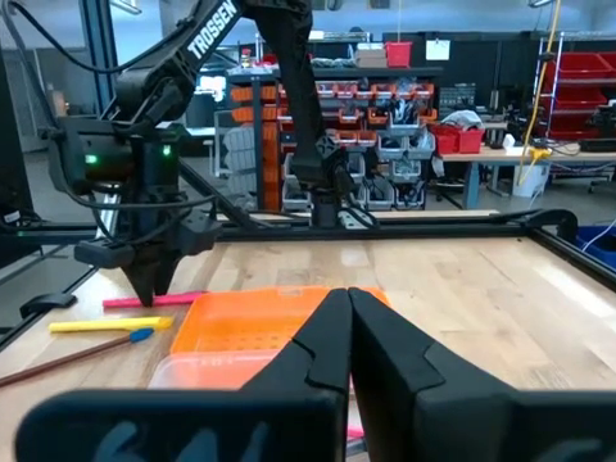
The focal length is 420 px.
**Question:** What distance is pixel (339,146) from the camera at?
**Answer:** around 27.3 in

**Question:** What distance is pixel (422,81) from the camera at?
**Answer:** around 86.6 in

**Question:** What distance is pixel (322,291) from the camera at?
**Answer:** around 19.2 in

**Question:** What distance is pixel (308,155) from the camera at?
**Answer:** around 26.7 in

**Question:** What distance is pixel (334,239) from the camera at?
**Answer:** around 28.9 in

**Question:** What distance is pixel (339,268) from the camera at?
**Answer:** around 24.3 in

